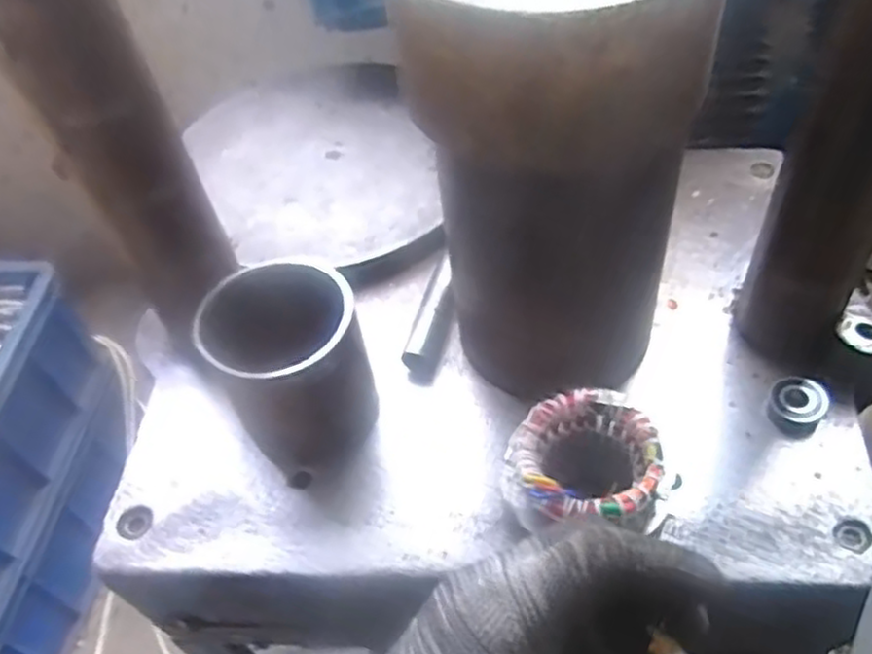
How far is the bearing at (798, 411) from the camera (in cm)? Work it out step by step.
Opposite edges: (766, 406), (830, 406)
Actual size ~ 4.0 cm
Apparent size = 830 - 766 = 64 px
Focal length ~ 740 px
Depth = focal length * actual size / apparent size = 740 * 4.0 / 64 = 46.2 cm
